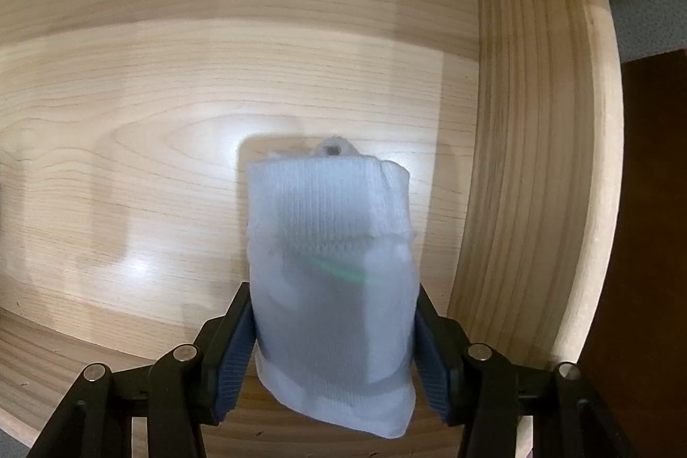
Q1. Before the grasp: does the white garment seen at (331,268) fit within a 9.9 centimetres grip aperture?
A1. yes

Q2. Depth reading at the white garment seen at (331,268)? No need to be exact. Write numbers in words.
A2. eight centimetres

